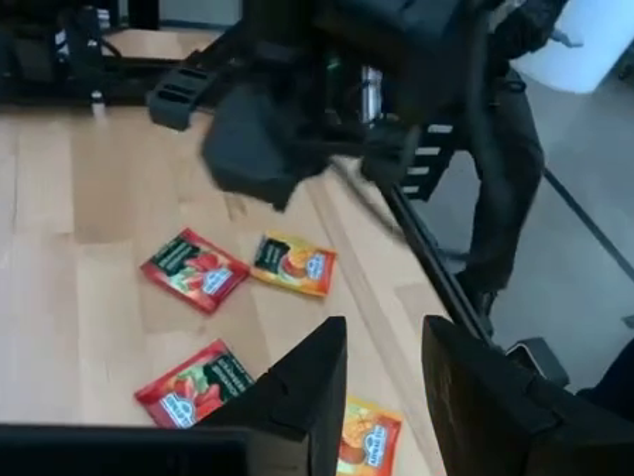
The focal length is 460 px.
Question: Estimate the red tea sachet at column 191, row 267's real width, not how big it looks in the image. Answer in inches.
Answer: 3.0 in.

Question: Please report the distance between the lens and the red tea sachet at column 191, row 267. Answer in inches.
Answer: 16.1 in.

